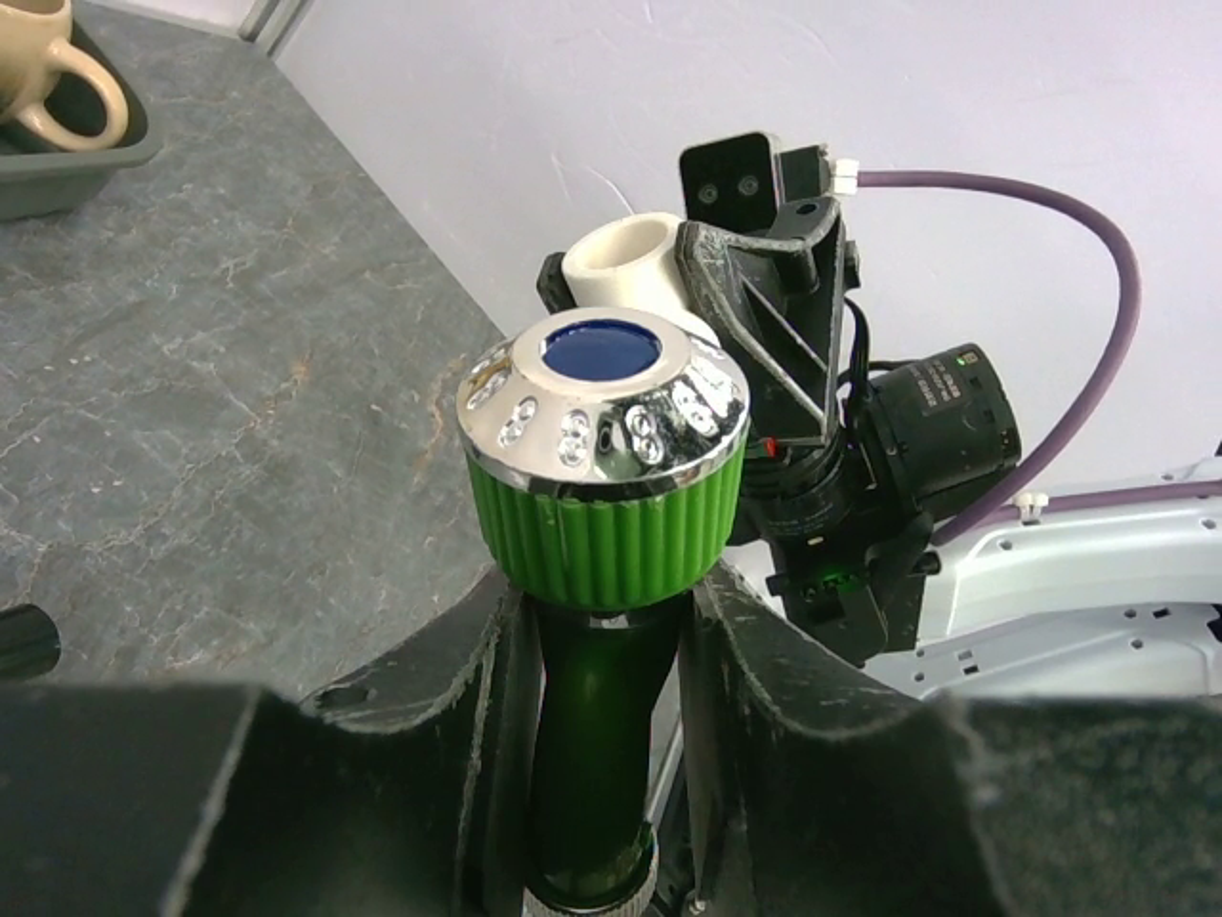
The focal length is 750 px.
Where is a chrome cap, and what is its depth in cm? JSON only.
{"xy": [608, 402], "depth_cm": 9.1}
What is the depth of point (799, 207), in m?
0.271
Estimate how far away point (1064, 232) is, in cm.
61.9
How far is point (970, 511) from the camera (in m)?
0.327
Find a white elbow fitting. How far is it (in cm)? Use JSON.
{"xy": [621, 266], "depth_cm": 18.7}
